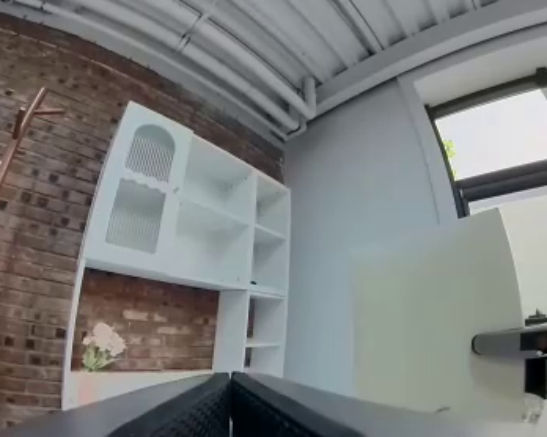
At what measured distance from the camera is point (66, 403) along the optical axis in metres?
0.420

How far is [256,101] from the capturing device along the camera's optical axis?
1.542 m

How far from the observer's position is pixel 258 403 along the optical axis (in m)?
0.077

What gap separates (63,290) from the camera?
692 millimetres

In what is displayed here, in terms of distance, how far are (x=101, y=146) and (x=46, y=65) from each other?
22.94 inches

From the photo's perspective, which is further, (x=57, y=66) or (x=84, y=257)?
(x=57, y=66)

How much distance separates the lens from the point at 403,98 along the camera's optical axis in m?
1.467

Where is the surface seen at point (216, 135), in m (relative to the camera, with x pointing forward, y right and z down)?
(1.557, -0.372, -0.567)

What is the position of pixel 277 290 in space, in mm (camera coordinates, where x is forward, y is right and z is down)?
(1190, 27, 366)

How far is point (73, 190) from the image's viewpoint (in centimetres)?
81.7

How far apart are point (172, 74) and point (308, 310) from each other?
1787 millimetres

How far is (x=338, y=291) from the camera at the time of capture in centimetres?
138.8

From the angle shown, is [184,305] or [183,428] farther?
[184,305]

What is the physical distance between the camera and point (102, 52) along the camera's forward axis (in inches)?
41.72

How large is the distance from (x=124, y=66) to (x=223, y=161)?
890 millimetres

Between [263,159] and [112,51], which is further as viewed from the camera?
[263,159]

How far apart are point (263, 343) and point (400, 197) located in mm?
1075
